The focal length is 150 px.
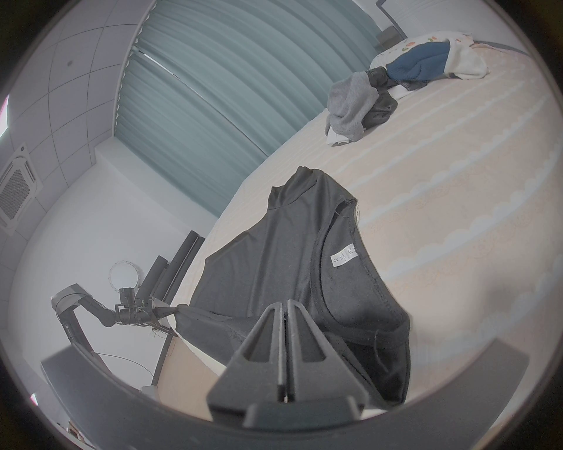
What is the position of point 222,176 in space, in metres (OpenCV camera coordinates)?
(-0.861, -0.721, 2.091)

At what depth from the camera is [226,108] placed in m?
1.339

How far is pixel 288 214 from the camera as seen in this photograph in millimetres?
339

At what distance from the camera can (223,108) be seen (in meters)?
1.341

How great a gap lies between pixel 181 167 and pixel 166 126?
0.667m

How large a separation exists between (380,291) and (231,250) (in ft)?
1.449

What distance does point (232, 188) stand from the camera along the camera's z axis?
2246mm

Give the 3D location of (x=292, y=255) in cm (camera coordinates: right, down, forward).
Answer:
(1.9, 4.8, 24.1)

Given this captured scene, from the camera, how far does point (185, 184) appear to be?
7.432 feet

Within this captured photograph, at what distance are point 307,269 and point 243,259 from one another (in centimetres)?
21.9

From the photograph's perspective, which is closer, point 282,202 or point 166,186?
point 282,202

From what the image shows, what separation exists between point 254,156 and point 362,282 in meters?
1.909

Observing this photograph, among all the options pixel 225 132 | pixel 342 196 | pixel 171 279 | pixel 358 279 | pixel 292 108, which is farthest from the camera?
pixel 171 279

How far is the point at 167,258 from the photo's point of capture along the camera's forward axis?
1993mm

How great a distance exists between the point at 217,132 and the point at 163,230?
66.27 inches

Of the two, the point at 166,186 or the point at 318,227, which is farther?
the point at 166,186

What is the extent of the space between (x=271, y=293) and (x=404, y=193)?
229 mm

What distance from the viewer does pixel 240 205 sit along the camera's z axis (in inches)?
34.33

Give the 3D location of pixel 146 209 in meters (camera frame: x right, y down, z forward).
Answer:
(-2.141, -0.253, 1.916)

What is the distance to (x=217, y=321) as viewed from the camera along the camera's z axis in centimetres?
26.7

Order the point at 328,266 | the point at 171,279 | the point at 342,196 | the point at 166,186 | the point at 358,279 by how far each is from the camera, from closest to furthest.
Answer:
1. the point at 358,279
2. the point at 328,266
3. the point at 342,196
4. the point at 171,279
5. the point at 166,186

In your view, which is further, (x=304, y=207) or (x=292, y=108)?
(x=292, y=108)

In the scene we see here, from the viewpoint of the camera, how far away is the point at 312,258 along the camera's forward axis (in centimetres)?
19.8
